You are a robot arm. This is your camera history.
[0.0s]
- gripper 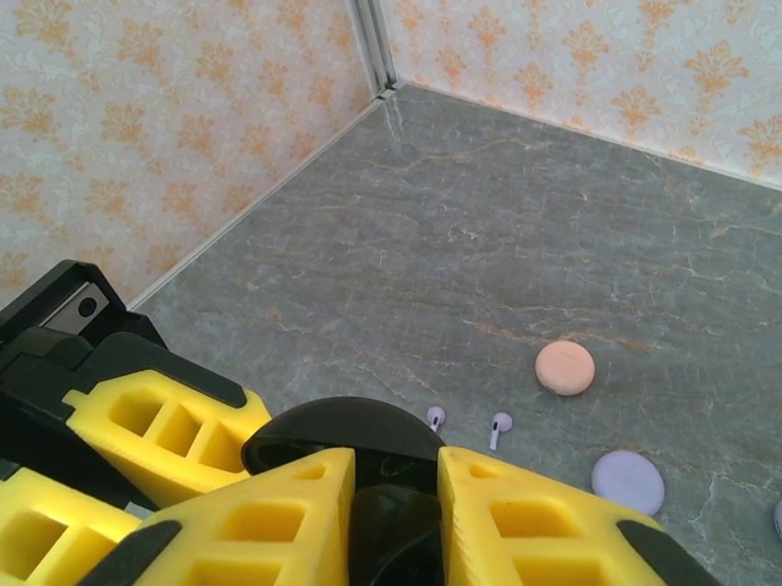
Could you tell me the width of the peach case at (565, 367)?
4.9 cm
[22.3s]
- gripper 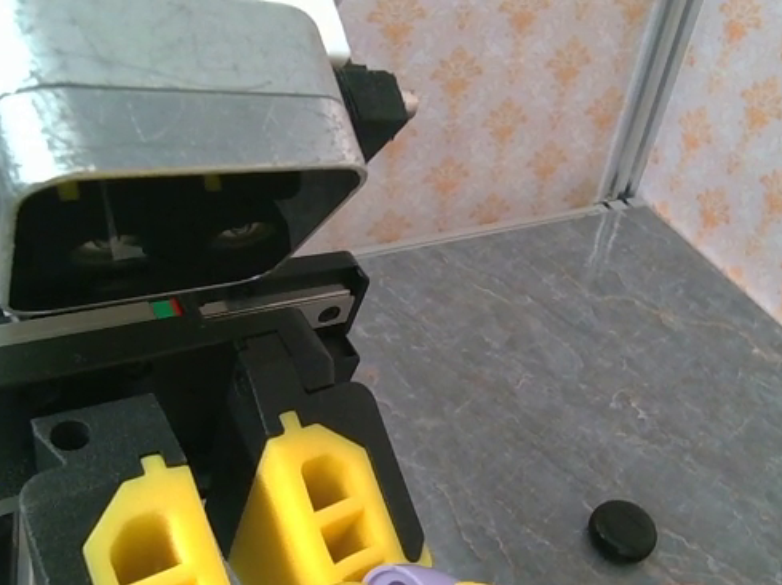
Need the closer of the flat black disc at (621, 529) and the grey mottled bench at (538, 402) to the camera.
the flat black disc
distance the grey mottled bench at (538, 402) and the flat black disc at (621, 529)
14.6 cm
